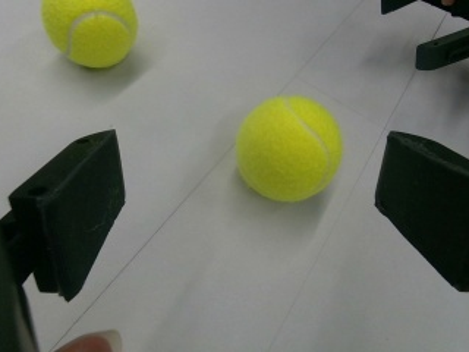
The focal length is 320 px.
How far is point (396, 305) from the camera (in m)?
0.197
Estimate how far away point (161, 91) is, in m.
0.256
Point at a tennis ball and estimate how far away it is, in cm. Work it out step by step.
Location: (289, 141)
Edge pixels: (236, 149), (342, 149)
Size in the image = 342 - 236 = 106 px
Physical size ~ 6.3 cm
Depth = focal length * physical size / size in the image = 320 * 6.3 / 106 = 19.0 cm
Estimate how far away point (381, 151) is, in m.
0.263
